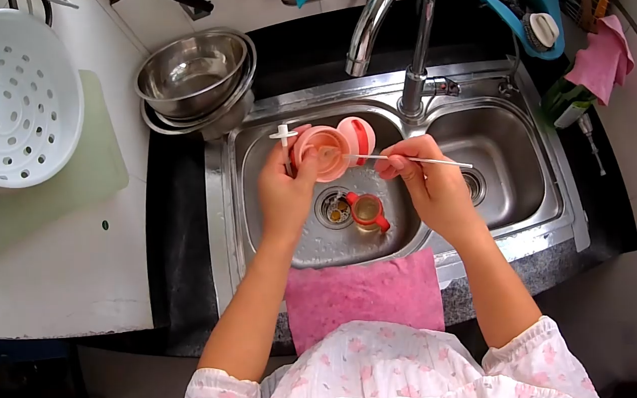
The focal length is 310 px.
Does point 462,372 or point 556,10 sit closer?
point 462,372

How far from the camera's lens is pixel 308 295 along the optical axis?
53.9 cm

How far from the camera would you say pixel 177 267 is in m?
0.583

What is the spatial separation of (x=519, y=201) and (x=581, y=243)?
212 mm

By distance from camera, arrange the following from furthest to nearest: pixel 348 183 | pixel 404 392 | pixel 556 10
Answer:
1. pixel 348 183
2. pixel 556 10
3. pixel 404 392

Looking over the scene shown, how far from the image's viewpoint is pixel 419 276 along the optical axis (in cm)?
51.5

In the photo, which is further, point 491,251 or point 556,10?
point 556,10

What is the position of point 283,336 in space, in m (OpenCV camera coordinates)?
(-0.063, 0.253, 0.525)

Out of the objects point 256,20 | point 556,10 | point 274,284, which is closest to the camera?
point 274,284

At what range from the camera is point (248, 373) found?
315 millimetres

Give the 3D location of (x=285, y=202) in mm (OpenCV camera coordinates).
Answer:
(-36, 4, 336)

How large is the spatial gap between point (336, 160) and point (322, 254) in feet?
1.306

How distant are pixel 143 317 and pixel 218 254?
200 mm

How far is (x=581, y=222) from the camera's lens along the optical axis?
48.9 centimetres

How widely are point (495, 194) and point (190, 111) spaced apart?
0.740 m

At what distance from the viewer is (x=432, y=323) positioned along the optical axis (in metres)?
0.492

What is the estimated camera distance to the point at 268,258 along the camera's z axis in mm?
334

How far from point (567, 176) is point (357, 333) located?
22.14 inches

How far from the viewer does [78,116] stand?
28.4 centimetres

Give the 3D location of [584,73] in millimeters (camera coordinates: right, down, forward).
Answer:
(475, -215, 359)

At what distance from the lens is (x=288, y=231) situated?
13.32 inches

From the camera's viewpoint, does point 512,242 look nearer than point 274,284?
No

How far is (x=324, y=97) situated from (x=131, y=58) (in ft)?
1.458
